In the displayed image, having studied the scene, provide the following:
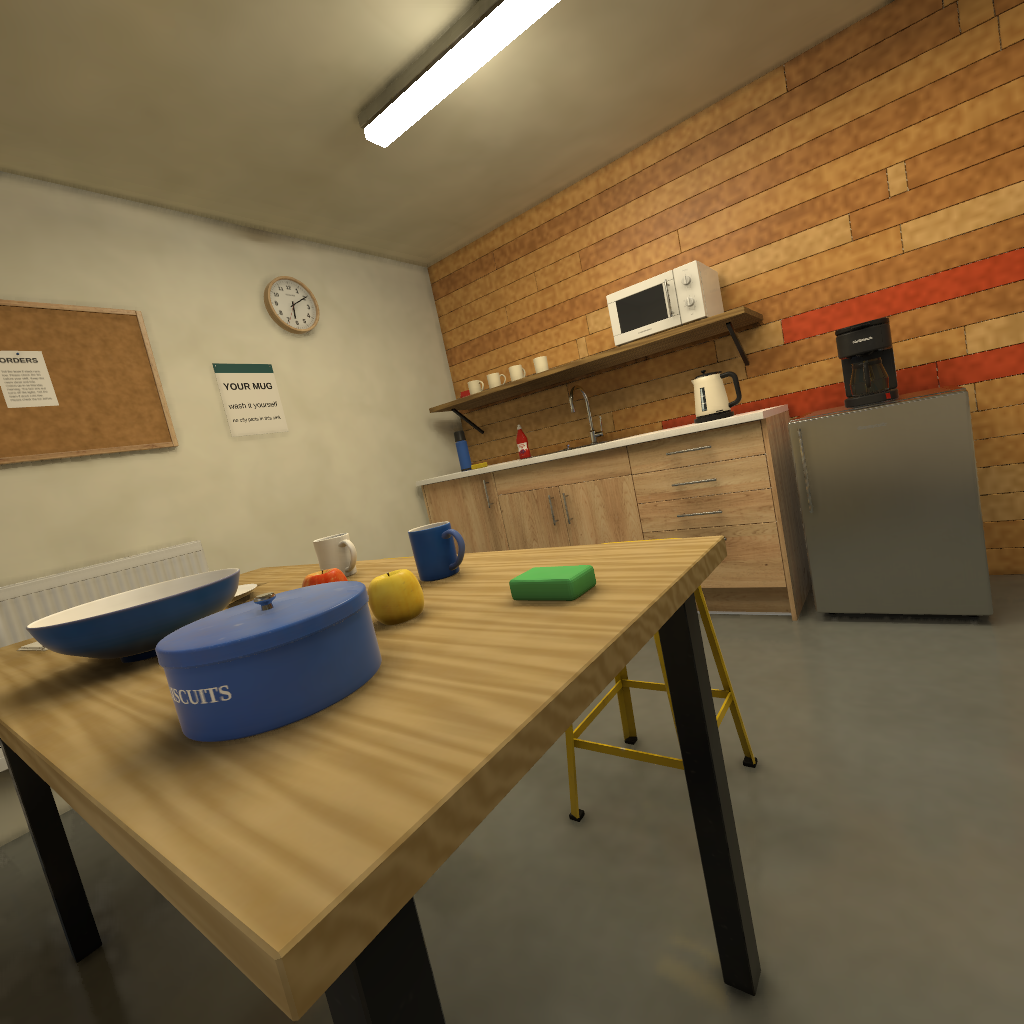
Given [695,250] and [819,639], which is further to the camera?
[695,250]

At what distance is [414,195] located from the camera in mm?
2735

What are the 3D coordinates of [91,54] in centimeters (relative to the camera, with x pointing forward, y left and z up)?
(156.5, 128.0, 139.3)

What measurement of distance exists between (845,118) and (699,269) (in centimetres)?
83.0

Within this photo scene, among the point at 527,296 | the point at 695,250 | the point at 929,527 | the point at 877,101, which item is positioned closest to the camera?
the point at 929,527

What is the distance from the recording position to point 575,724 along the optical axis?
1771mm

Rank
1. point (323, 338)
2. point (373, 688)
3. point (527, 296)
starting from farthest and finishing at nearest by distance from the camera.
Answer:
point (527, 296) → point (323, 338) → point (373, 688)

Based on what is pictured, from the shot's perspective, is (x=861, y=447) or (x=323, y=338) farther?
(x=323, y=338)

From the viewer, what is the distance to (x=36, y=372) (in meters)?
1.959

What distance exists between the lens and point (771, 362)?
8.445 feet

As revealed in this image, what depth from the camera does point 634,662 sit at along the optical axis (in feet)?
7.041

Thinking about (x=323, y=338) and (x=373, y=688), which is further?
(x=323, y=338)

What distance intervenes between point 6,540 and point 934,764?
9.747ft

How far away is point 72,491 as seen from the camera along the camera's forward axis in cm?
202.3

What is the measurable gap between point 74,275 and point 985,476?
3.895 meters

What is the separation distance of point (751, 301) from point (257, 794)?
2.888 m

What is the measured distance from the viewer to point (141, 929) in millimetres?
1268

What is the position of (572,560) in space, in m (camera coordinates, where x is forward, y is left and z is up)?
(0.860, -0.101, -0.081)

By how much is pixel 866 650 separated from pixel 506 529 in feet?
5.971

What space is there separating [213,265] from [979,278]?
3408 millimetres

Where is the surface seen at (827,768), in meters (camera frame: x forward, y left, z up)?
(1.315, -0.808, -0.657)

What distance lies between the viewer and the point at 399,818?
0.982 ft

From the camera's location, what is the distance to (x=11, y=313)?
1.921 metres
